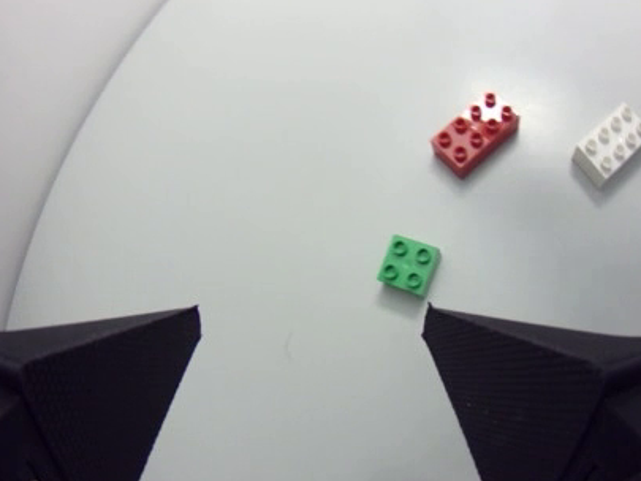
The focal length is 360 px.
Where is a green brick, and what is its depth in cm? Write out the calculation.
Pixel: (410, 263)
Edge pixels: (383, 256), (432, 274)
Size in the image = √((432 − 383)² + (274 − 256)²) = 52 px
Physical size ≈ 3.3 cm
Distance = focal length × physical size / size in the image = 360 × 3.3 / 52 = 22.8 cm
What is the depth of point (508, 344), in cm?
6.5
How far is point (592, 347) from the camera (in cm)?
4.8
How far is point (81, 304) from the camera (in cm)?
38.9
